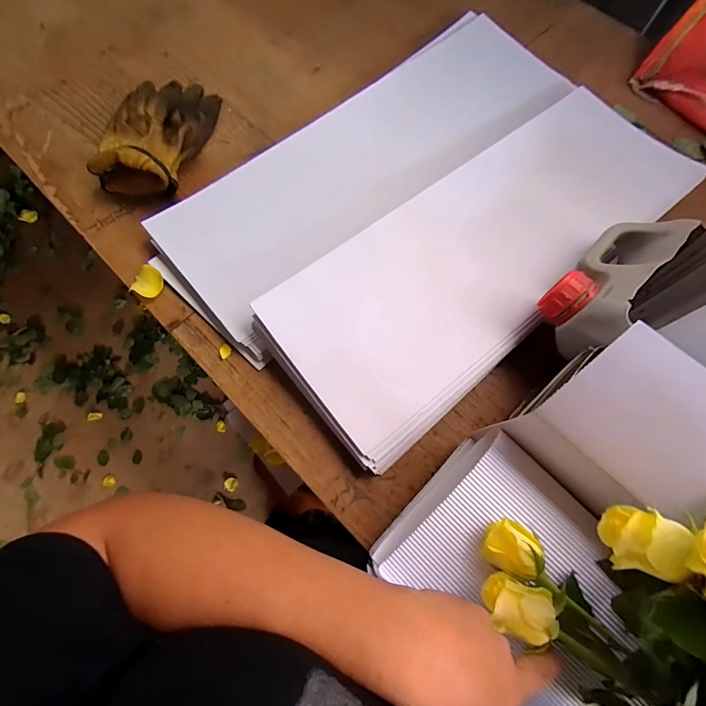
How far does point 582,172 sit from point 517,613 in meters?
0.532

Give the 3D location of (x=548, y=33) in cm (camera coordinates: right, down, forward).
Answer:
(33.9, -55.2, 61.9)

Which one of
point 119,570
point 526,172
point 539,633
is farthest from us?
point 526,172

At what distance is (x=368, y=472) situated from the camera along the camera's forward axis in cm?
40.3

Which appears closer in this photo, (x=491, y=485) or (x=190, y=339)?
(x=491, y=485)

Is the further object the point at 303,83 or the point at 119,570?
the point at 303,83

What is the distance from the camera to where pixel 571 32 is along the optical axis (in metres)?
0.620

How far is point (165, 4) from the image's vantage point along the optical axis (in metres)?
0.609

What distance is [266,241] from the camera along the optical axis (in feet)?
1.433

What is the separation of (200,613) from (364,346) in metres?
0.352

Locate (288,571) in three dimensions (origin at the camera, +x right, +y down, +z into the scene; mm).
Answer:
(-35, 120, 198)

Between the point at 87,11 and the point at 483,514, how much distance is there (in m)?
0.936

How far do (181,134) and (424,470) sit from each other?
1.702 ft

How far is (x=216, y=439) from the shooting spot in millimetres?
1245

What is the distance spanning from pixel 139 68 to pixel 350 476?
68.7 centimetres

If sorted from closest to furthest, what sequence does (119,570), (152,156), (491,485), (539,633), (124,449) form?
(119,570) < (539,633) < (491,485) < (152,156) < (124,449)

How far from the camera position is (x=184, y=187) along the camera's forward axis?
1.616 feet

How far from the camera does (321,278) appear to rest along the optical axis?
44.4cm

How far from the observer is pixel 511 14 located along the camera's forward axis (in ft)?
2.012

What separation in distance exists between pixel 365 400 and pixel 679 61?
764 millimetres

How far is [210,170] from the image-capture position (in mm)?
512

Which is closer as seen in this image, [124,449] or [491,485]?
[491,485]

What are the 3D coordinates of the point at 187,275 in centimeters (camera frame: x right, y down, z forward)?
(-20.0, -9.3, 43.2)
